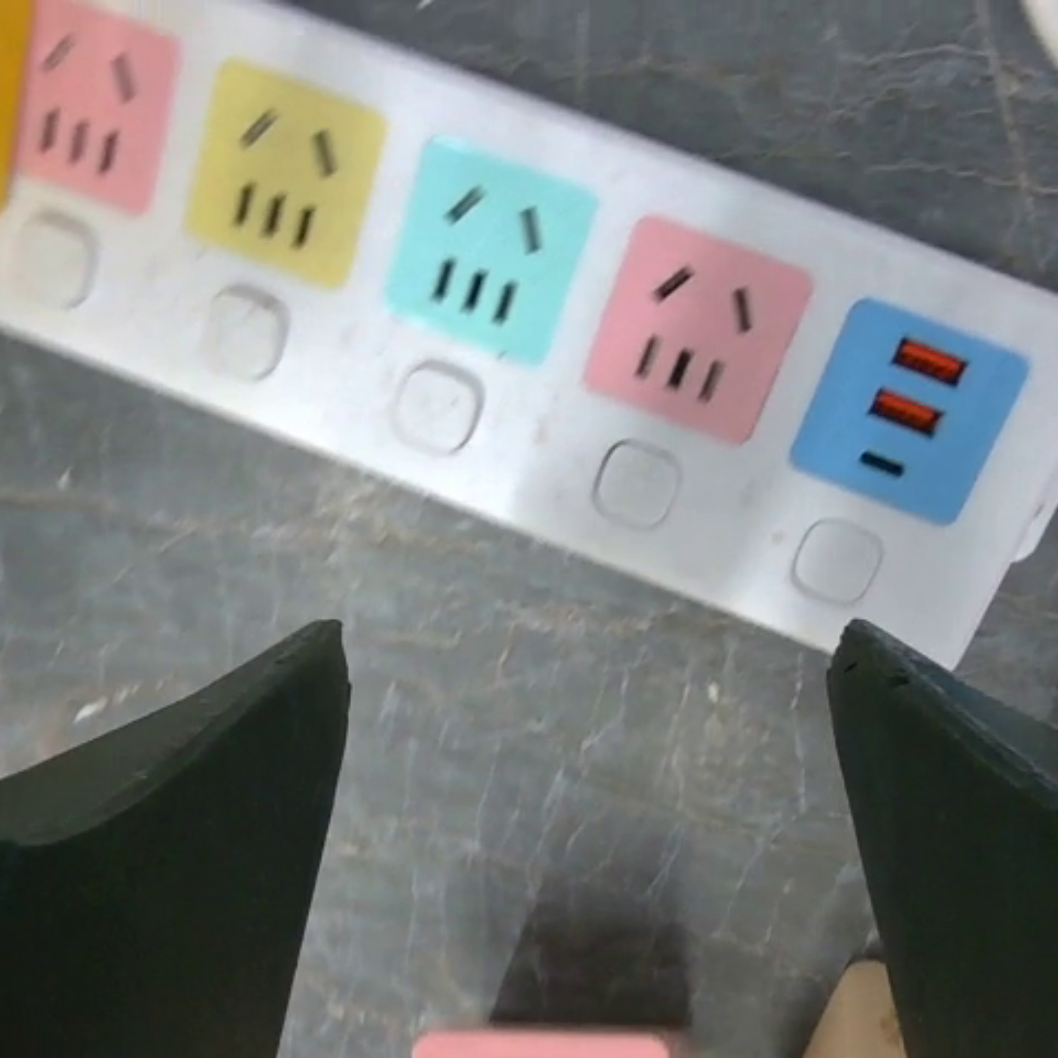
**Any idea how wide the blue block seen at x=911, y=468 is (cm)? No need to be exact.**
about 3 cm

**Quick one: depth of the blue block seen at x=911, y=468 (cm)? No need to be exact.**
about 18 cm

